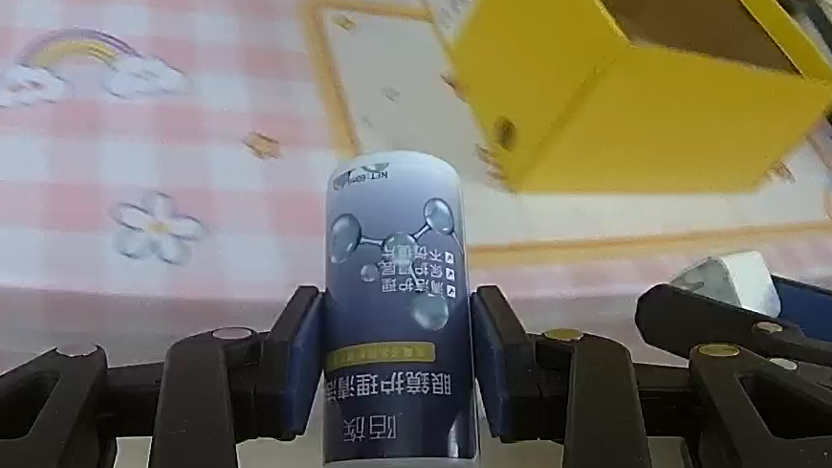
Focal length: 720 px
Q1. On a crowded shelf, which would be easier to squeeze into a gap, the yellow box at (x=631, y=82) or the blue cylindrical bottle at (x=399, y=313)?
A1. The blue cylindrical bottle.

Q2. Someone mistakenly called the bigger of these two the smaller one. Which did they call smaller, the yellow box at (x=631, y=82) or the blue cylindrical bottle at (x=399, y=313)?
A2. The yellow box.

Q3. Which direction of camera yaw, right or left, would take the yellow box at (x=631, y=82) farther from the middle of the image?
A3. Left.

